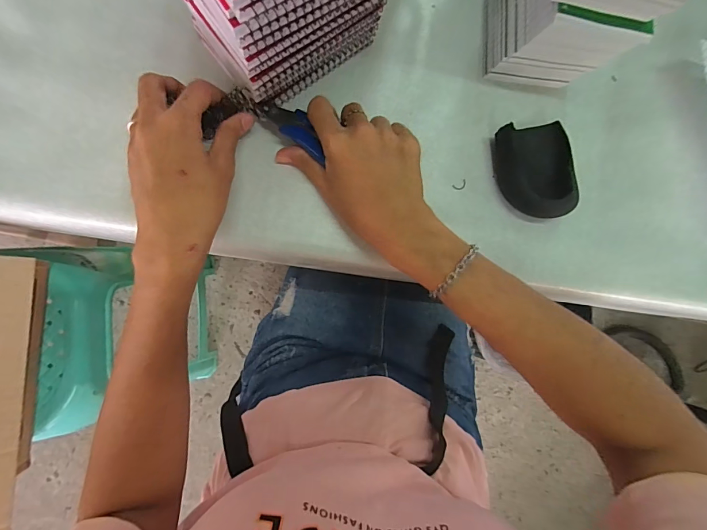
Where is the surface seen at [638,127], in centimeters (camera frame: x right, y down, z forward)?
(28.4, -13.7, 38.0)

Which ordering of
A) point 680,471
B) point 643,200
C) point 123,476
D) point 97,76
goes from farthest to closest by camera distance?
point 643,200, point 97,76, point 123,476, point 680,471

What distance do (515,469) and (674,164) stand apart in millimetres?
1095

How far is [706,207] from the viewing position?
383mm

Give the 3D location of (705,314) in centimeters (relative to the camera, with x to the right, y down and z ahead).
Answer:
(35.7, 5.0, 38.7)

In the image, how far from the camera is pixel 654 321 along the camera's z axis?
48.72 inches

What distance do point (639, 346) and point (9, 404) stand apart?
57.00 inches

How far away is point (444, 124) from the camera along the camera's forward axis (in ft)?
1.167

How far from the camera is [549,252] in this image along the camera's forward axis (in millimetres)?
360

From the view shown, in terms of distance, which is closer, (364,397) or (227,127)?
(227,127)

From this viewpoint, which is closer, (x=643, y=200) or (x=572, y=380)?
(x=572, y=380)

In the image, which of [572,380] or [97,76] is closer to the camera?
[572,380]

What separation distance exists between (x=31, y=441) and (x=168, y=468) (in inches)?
14.48

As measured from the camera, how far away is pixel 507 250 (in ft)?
1.156

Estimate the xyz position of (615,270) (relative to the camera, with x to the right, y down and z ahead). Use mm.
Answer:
(255, 5, 372)

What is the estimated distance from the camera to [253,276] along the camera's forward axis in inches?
43.98

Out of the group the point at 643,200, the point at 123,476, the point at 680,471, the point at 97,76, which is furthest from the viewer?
the point at 643,200

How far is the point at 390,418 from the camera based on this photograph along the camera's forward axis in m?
0.373

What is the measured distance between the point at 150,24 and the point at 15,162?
16.0 cm

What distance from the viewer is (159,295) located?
25.4 centimetres

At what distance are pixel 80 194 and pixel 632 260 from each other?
1.657 ft

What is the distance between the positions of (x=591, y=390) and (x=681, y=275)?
21.9 cm

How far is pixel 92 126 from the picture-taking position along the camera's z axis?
32.0 cm
